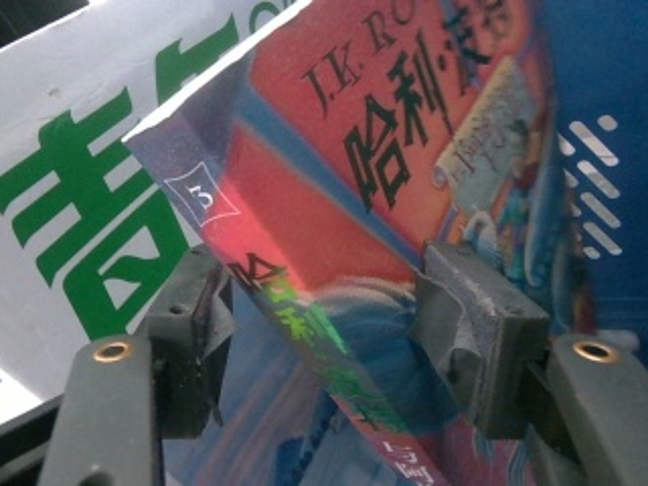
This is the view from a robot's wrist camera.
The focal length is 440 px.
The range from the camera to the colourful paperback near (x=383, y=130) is 0.09 m.
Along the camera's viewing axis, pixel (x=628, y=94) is 0.19 m out.
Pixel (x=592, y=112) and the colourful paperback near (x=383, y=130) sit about 0.16 m from each other.
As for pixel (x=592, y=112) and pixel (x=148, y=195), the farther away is pixel (x=592, y=112).
